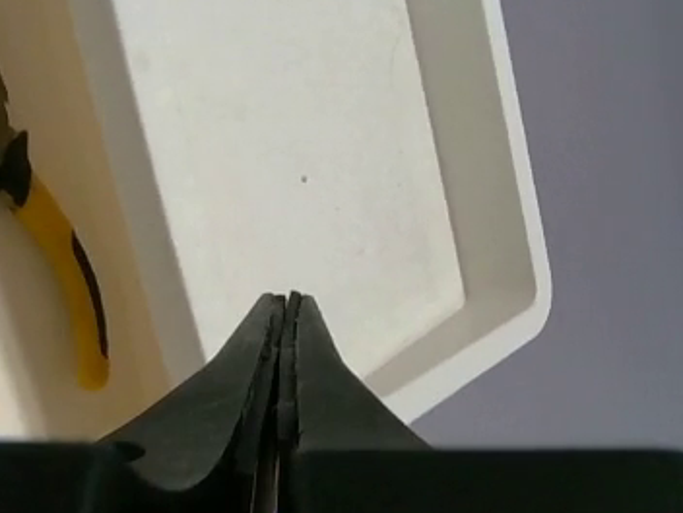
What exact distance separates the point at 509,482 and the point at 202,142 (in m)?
0.22

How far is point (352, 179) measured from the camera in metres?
0.31

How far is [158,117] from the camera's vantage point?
222 millimetres

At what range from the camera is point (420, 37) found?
353 millimetres

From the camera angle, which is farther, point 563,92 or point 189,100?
point 563,92

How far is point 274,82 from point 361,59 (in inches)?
2.34

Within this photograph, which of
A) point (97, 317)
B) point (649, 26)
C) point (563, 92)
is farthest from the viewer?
point (563, 92)

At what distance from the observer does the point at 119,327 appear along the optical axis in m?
0.28

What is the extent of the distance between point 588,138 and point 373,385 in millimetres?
271

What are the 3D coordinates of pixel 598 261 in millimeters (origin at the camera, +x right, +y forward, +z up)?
(170, 507, -3)

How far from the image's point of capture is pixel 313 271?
0.28 m

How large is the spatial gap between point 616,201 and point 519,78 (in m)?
0.10

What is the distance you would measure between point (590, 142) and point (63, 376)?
35.2cm

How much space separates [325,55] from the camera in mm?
297

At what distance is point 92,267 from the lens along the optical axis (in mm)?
282

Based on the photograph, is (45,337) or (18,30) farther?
(45,337)

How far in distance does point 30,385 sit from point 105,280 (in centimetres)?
4.9

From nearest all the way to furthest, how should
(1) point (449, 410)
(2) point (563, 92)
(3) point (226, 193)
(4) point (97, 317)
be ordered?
(3) point (226, 193) < (4) point (97, 317) < (2) point (563, 92) < (1) point (449, 410)

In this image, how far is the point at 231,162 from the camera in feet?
0.83

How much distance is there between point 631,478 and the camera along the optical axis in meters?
0.03

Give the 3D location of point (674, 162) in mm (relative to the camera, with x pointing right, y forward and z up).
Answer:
(201, 461, 57)

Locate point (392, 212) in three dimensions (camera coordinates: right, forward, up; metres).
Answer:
(0.022, 0.328, 0.019)
